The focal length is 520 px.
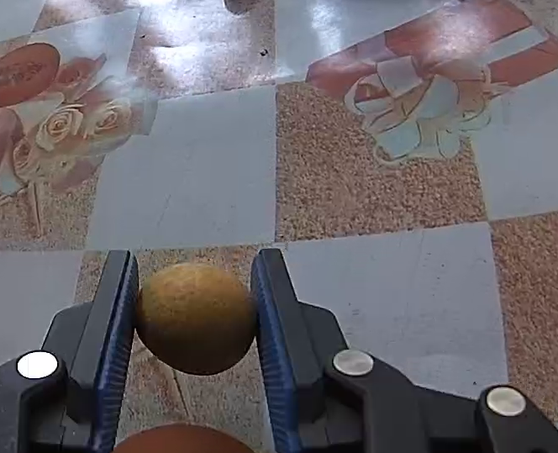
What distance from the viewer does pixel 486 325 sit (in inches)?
5.30

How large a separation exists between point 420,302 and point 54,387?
101 mm

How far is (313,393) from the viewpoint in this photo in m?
0.080

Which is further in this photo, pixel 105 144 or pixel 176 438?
pixel 105 144

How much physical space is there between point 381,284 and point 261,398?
46 millimetres

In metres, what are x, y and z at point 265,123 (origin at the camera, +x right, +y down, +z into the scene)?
(-0.004, -0.036, 0.180)

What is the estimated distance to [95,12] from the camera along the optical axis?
23.3 centimetres

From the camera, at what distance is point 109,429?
7.5cm

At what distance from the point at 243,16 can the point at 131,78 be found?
55 mm

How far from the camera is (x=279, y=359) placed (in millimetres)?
86

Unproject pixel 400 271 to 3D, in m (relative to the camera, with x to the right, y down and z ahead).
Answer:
(0.035, 0.014, 0.147)

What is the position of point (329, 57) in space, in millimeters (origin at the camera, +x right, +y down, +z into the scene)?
(20, -63, 188)

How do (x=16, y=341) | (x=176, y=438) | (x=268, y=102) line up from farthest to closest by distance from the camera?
1. (x=268, y=102)
2. (x=16, y=341)
3. (x=176, y=438)

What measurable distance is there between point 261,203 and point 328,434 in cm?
9.9

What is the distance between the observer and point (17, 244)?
0.174 meters

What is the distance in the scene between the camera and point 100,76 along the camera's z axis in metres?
0.209

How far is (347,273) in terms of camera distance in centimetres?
15.0

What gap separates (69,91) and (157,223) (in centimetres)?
8.7

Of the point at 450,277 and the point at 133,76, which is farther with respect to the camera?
the point at 133,76

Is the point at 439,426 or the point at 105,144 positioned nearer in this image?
the point at 439,426

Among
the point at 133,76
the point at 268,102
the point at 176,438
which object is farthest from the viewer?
the point at 133,76

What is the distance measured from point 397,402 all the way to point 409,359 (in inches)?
2.38

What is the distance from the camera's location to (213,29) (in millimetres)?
209
